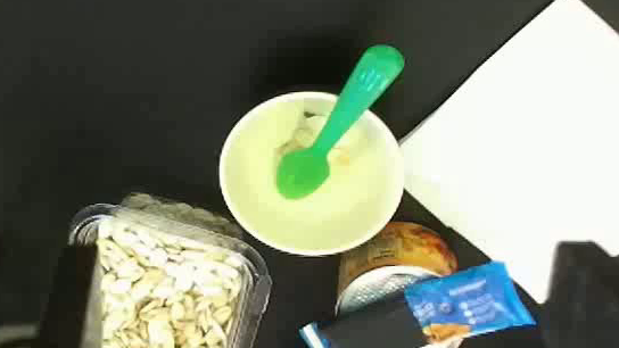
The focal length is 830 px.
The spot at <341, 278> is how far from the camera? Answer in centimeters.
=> I'd say 58.3 centimeters.
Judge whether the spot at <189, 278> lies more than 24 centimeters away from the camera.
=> Yep.
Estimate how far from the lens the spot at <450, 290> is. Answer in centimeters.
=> Its depth is about 54.5 centimeters.
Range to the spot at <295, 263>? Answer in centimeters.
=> That's 62.9 centimeters.
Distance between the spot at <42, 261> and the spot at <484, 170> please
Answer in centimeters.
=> Best guess: 34.1 centimeters.
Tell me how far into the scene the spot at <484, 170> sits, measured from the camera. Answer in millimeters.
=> Its depth is about 584 millimeters.
